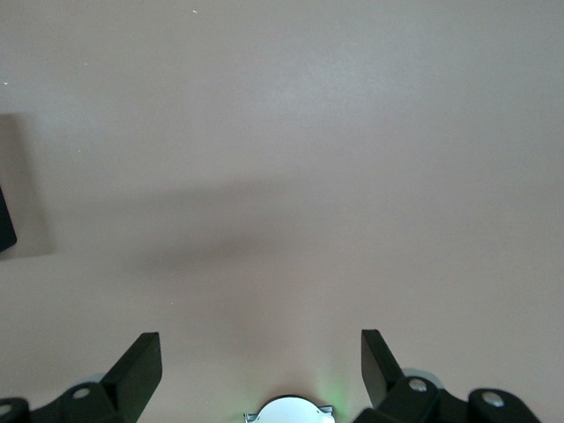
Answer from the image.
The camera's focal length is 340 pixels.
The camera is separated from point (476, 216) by 618 millimeters.
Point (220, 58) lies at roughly 552 millimeters from the camera.
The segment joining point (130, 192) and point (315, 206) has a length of 328 millimeters.
